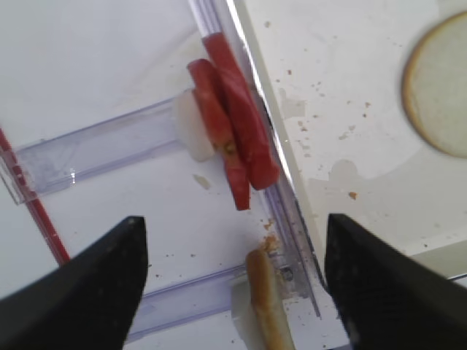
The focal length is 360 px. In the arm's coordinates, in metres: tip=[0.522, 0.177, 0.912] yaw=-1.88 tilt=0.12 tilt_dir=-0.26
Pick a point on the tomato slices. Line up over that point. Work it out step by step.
Tomato slices: at (233, 145)
Where the gripper would land: (235, 171)
Gap right in the image: about -0.001 m
Gap up in the image: about 0.016 m
Image right, in the arm's axes = (cos(yaw), sin(yaw)) = (cos(-1.88), sin(-1.88)) = (-0.304, -0.953)
Image up, in the arm's axes = (-sin(yaw), cos(yaw)) = (0.953, -0.304)
Move = gap right * image right + gap up * image up = -0.001 * (-0.304, -0.953) + 0.016 * (0.953, -0.304) = (0.016, -0.004) m
Goal = tip + move = (0.522, 0.177) + (0.016, -0.004) = (0.538, 0.173) m
Length of the move = sqrt(0.016^2 + (-0.004)^2) = 0.016 m
Lined up before moving (within 0.02 m)? 0.016 < 0.02, so yes
